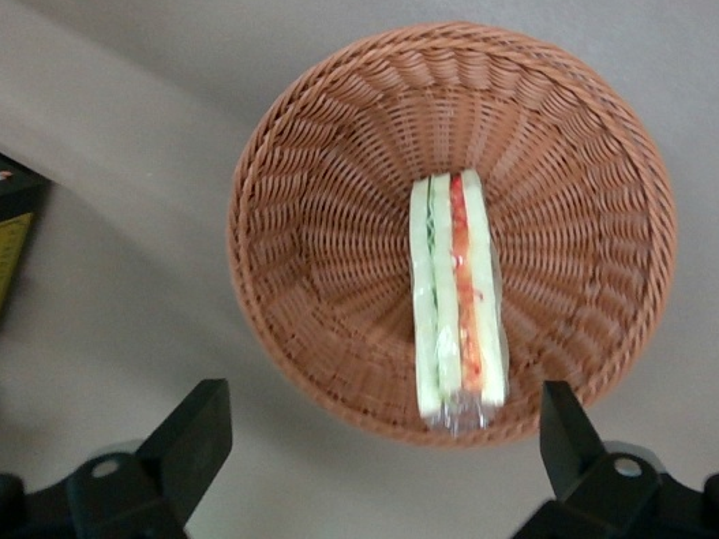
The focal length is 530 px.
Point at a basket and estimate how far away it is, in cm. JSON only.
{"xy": [412, 103], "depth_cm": 35.8}
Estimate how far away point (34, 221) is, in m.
0.41
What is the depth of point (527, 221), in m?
0.37
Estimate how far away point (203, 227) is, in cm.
40.7
